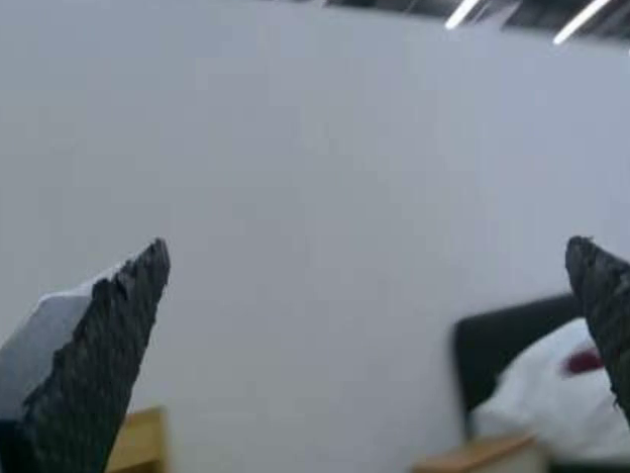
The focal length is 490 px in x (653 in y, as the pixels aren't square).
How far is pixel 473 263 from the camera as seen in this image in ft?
8.28

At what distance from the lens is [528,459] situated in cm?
175.1

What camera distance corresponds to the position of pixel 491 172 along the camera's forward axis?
2705 millimetres

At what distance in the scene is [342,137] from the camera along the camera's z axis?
236.8 centimetres

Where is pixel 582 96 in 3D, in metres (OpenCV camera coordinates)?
(1.756, -0.689, 3.170)

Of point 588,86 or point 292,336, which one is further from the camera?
point 588,86

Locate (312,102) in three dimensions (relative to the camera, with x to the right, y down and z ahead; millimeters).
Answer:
(-7, -473, 2337)

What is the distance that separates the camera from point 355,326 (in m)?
2.19

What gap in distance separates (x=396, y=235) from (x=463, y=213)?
17.53 inches

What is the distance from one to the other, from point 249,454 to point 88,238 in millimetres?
867

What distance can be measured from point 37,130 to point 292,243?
1.03 m

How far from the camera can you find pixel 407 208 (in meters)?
2.43

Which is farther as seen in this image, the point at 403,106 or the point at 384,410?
the point at 403,106

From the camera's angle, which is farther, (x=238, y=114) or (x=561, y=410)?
(x=238, y=114)

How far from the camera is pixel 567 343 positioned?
2011 millimetres

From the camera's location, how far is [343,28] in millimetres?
2497

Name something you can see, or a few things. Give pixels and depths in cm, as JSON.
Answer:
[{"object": "white wall", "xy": [329, 198], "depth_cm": 227.1}]

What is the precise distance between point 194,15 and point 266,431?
53.69 inches
